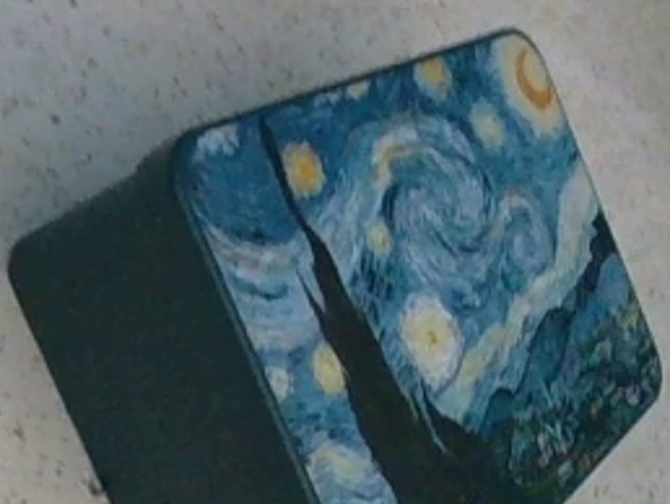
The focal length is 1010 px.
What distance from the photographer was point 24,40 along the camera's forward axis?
0.933 ft

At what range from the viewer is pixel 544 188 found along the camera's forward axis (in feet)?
1.038

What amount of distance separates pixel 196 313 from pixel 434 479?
0.073 metres

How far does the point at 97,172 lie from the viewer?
11.42 inches

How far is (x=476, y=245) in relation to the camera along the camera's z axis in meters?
0.281

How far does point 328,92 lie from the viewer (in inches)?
9.97

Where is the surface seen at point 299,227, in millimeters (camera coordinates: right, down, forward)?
(-8, -5, 232)

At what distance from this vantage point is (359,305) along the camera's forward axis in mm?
240

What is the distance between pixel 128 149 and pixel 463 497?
0.140 m

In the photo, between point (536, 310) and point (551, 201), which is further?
point (551, 201)

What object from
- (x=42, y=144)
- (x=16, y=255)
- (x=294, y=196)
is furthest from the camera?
(x=42, y=144)

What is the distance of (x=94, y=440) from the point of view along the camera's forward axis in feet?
0.840

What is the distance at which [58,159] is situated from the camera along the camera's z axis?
281 mm

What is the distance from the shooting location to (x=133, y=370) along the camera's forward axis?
0.775 feet

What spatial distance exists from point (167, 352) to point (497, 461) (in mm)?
93

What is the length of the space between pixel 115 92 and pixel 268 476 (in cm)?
14.0

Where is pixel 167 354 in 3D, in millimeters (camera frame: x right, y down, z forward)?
(-38, 23, 227)

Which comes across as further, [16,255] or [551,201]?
[551,201]

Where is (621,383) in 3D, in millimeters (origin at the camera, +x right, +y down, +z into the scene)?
(87, 41, 321)

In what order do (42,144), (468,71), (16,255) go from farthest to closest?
1. (468,71)
2. (42,144)
3. (16,255)

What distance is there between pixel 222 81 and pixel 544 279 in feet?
0.404

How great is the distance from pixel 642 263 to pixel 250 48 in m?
0.265

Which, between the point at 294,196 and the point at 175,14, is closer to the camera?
the point at 294,196
